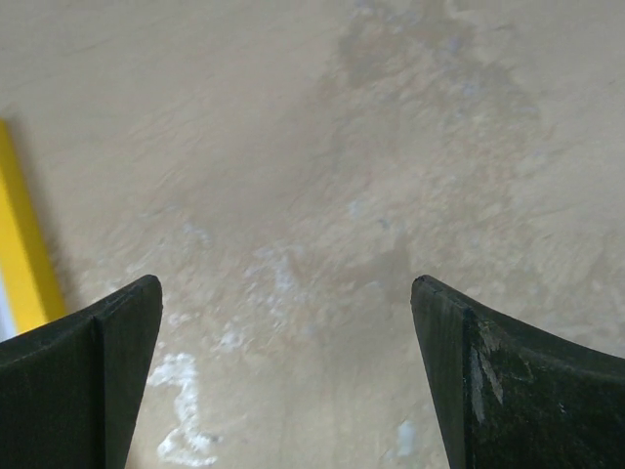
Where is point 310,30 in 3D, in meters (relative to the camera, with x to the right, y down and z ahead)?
(-0.002, -0.127, 0.265)

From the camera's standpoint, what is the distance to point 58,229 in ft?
0.85

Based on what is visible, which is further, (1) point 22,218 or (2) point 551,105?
(1) point 22,218

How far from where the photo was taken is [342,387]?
0.21 m

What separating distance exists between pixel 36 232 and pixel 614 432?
29.2 centimetres

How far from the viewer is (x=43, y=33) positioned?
11.89 inches

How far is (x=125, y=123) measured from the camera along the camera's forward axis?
27.1cm

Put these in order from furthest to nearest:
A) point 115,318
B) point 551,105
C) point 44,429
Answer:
point 551,105 → point 115,318 → point 44,429

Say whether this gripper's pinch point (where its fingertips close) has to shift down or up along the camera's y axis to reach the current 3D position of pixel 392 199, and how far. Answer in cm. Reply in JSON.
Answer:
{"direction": "up", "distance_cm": 3.6}

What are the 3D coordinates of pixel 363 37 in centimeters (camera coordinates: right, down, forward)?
(3.0, -11.8, 25.8)

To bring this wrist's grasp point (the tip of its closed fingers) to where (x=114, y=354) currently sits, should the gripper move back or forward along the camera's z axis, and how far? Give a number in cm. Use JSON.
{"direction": "back", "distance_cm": 4.3}

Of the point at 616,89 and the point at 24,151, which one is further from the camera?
the point at 24,151

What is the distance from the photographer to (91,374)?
0.306ft

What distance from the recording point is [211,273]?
237mm

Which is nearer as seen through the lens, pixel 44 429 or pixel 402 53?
pixel 44 429

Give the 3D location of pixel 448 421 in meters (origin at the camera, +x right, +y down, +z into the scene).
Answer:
(0.037, 0.051, 0.117)

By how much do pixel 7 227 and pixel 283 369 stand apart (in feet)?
0.61

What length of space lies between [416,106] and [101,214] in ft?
0.66

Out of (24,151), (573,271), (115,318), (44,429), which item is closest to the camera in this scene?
(44,429)

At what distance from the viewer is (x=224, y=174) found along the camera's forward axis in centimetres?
25.1

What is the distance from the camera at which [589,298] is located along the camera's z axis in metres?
0.21

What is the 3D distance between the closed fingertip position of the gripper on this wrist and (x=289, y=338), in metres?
0.08

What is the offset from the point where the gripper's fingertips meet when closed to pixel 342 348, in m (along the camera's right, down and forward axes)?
(0.024, 0.040, 0.067)

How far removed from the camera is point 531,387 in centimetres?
7.8

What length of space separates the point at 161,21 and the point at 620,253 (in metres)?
0.30

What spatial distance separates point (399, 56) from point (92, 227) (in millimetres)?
213

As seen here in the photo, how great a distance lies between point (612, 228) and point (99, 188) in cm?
28.7
